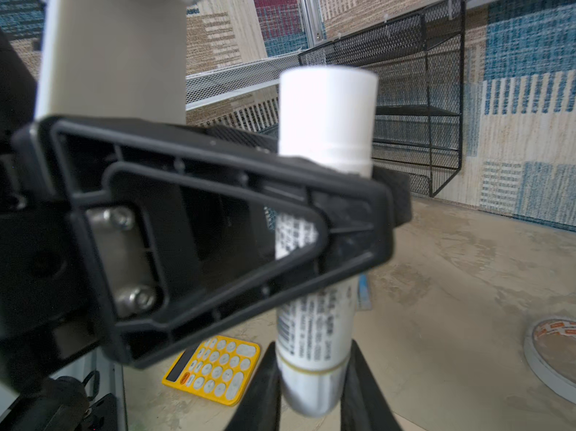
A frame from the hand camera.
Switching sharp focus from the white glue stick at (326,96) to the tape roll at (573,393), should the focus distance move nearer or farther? farther
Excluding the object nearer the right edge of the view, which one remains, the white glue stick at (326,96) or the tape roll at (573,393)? the white glue stick
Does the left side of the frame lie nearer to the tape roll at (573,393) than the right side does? no
